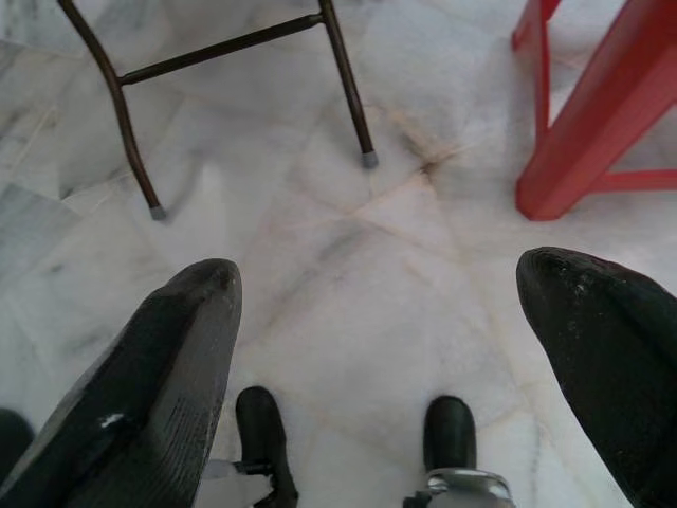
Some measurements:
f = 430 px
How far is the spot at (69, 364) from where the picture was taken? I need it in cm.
about 79.7 cm
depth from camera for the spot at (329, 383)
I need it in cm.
about 66.0 cm
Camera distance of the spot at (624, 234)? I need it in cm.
about 61.7 cm
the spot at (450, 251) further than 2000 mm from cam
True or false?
false
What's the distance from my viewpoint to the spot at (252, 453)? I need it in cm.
about 62.3 cm
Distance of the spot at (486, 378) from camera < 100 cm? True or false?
true
